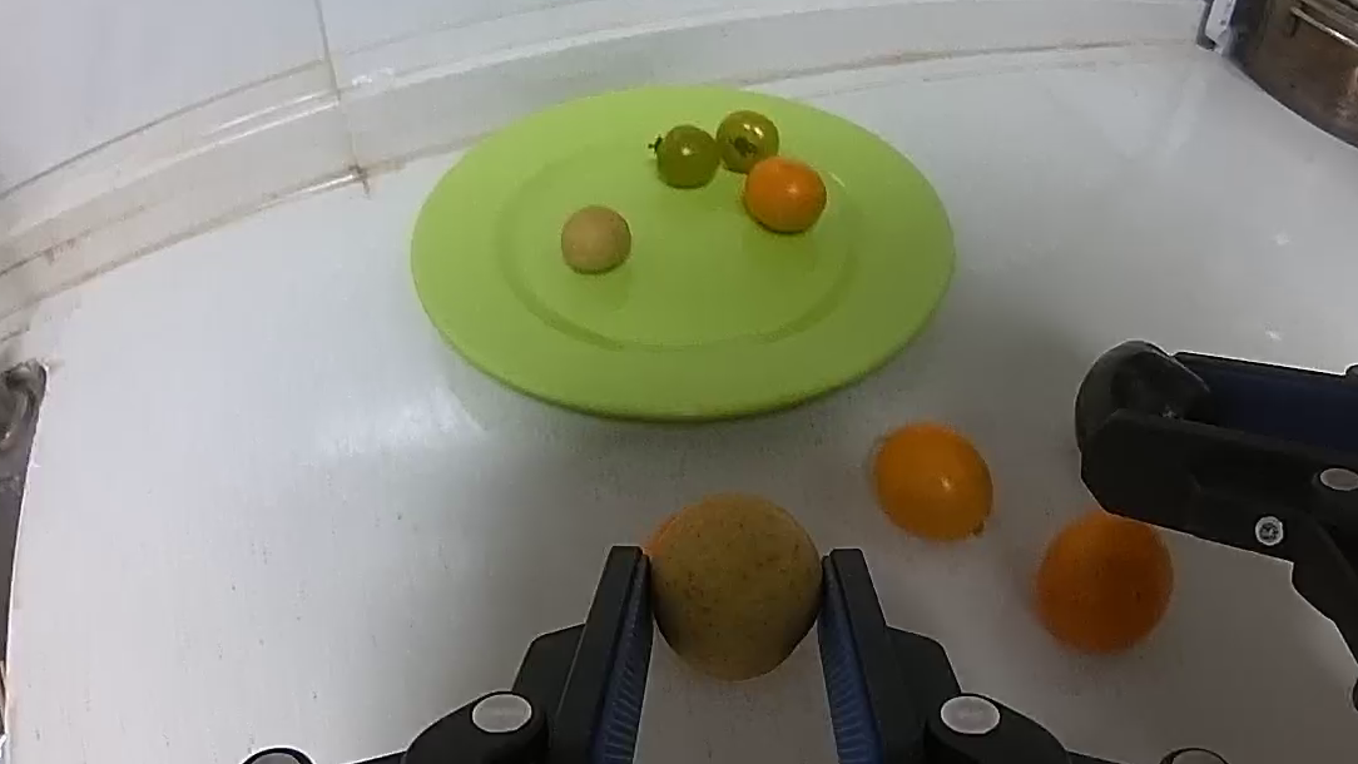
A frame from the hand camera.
If this photo were cropped to just its left half, would most of the orange fruit near x=1108, y=574 survive the crop?
Answer:
no
A crop window is centered on the brown round fruit near x=732, y=562. To re-center it on the orange fruit near x=1108, y=574, which way should it slide, left or right?
Answer:
right
Would the orange fruit near x=1108, y=574 take up more of the picture if it were relocated to the brown round fruit near x=732, y=562's position?
Answer:
yes
